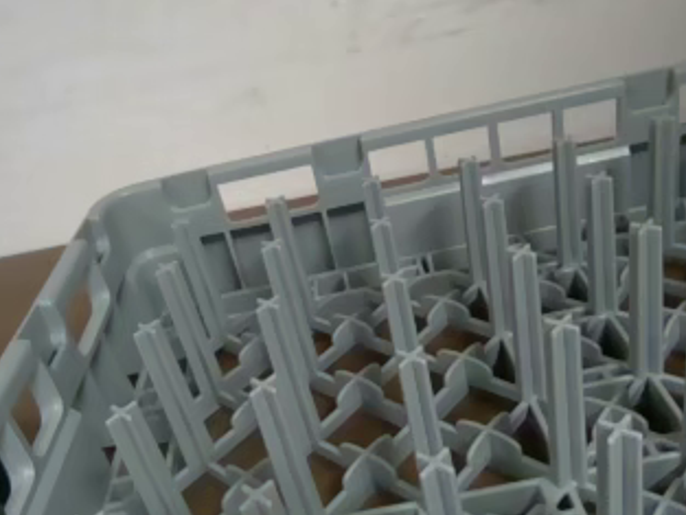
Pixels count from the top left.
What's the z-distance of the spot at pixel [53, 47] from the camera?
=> 56.9 cm or so.
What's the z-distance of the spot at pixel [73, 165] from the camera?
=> 61.5 cm or so.
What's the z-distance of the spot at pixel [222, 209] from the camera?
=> 44.7 cm or so.
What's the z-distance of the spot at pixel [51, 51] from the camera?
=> 57.1 cm or so.
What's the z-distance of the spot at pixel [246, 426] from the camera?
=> 35.2 cm or so.
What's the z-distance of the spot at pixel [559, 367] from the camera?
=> 25.2 cm or so.
